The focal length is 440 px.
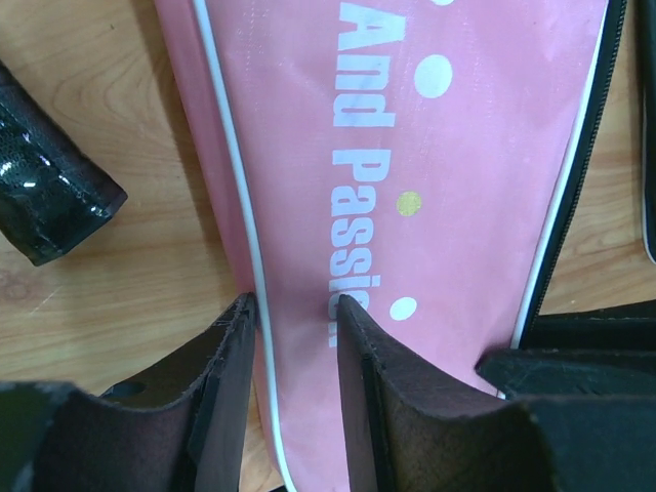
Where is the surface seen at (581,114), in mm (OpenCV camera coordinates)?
(86, -45, 156)

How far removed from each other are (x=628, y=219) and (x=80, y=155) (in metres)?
0.310

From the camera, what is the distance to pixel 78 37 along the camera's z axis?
0.117 m

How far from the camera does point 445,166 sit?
0.146 meters

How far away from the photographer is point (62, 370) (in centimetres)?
13.5

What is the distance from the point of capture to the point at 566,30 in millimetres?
144

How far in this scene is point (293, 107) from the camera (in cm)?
12.2

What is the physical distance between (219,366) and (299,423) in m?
0.087

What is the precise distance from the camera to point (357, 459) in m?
0.092

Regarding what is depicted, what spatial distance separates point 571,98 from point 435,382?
0.121 meters

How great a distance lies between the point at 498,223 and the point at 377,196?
0.050 meters

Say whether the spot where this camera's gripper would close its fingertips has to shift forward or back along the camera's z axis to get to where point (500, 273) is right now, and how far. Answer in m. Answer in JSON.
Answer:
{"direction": "forward", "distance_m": 0.022}

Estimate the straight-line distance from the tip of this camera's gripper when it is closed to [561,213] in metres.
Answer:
0.105

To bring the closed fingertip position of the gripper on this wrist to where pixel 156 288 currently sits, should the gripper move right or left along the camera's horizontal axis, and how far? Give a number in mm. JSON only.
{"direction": "left", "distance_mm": 46}

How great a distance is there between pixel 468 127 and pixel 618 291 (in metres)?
0.227

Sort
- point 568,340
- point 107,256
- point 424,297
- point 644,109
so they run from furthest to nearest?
point 644,109
point 568,340
point 424,297
point 107,256

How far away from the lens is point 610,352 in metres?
0.168

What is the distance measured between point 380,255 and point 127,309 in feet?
0.280

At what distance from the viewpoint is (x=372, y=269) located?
14.9 centimetres

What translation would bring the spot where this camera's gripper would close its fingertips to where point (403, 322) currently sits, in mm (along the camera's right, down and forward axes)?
(38, 9, 14)

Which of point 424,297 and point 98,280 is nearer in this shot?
point 98,280

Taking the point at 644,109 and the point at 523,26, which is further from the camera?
the point at 644,109

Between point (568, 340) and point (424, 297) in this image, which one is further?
point (568, 340)

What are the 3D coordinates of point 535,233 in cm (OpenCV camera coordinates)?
(7.7, -0.5, 16.9)

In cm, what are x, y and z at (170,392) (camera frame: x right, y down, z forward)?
(-2.5, 2.4, 6.9)

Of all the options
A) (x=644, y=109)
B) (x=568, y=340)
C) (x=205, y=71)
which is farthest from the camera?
(x=644, y=109)

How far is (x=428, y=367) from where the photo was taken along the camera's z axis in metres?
0.089
